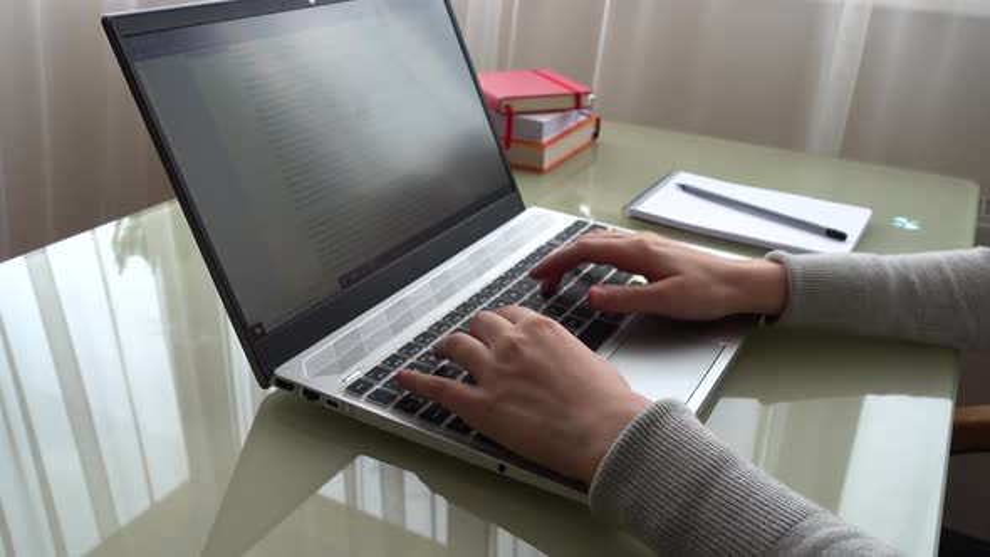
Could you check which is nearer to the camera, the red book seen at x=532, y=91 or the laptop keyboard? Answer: the laptop keyboard
